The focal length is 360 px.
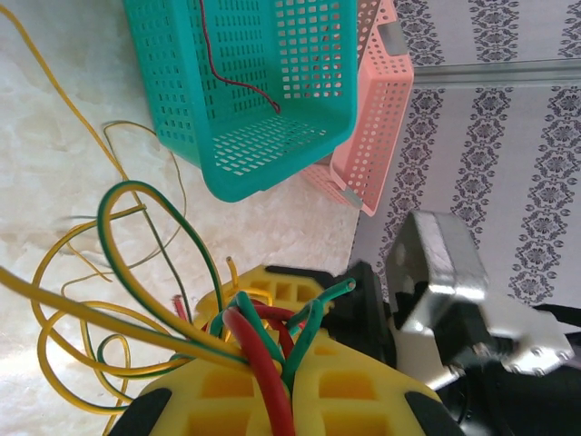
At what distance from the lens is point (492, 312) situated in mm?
129

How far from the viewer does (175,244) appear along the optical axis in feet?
1.27

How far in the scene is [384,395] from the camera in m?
0.06

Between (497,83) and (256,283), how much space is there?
0.79 metres

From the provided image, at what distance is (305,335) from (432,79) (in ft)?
2.83

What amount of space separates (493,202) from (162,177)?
0.66m

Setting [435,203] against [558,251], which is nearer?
[558,251]

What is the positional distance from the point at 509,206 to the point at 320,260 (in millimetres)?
397

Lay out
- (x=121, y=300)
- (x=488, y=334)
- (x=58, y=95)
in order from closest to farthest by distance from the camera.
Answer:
(x=488, y=334) → (x=58, y=95) → (x=121, y=300)

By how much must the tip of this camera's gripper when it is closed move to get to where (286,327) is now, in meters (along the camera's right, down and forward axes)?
(0.000, -0.006, 0.002)

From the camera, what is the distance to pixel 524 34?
0.63 metres

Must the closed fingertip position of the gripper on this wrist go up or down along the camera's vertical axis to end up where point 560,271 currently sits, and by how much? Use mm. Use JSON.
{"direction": "down", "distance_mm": 58}

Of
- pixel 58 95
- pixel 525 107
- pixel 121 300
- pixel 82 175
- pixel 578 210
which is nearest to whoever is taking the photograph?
pixel 58 95

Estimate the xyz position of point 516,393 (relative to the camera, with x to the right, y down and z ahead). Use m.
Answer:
(0.110, 0.082, 0.168)

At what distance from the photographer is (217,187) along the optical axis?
27.7 cm

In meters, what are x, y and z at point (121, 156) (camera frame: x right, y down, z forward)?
(-0.146, -0.058, 0.319)

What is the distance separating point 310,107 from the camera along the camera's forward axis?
46.1 cm

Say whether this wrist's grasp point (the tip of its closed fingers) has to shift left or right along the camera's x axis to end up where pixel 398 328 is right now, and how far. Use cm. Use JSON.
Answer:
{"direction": "right", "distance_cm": 5.0}

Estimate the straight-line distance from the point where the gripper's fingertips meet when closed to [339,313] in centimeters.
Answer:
9.2

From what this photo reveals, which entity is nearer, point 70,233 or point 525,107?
point 70,233

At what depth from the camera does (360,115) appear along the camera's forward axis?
0.70 m

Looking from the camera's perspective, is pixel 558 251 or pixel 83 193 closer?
pixel 83 193

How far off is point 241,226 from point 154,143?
168 millimetres

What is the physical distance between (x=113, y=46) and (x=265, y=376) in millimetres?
321

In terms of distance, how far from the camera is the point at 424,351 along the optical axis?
151mm

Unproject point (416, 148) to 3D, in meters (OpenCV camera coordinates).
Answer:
(0.304, -0.167, 0.822)

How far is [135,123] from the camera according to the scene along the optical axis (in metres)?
0.32
